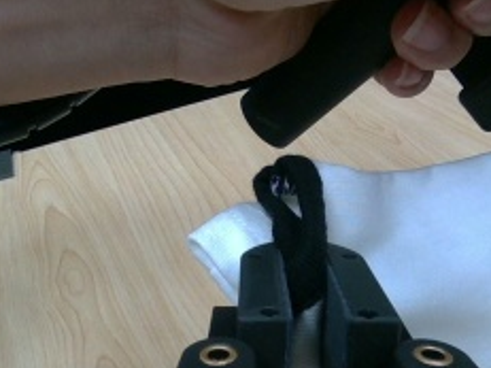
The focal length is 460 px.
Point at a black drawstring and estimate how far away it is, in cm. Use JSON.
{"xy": [288, 179], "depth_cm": 11.3}
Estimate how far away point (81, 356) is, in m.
0.259
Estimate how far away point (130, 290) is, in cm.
29.2
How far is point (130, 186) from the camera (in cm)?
37.2
